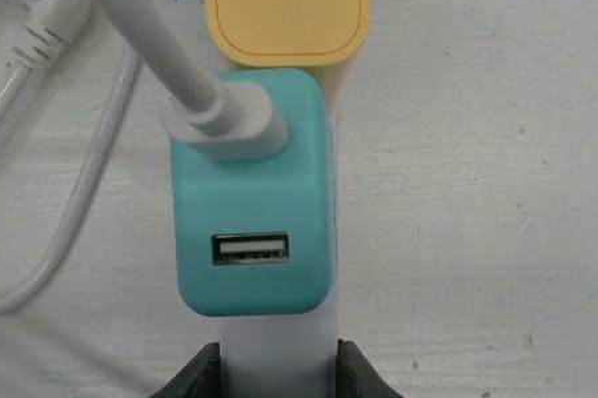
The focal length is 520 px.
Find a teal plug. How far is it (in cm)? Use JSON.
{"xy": [253, 226], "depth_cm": 10.5}
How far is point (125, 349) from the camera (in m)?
0.203
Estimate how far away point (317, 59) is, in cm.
11.6
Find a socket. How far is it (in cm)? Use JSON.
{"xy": [273, 386], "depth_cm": 13.1}
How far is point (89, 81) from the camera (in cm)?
19.9
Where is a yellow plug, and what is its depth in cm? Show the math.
Location: (288, 1)
Opposite edges: (208, 22), (369, 22)
Size in the image = 369 − 208 = 161 px
Actual size ≈ 3.6 cm
Depth = focal length × actual size ÷ size in the image = 520 × 3.6 ÷ 161 = 11.6 cm
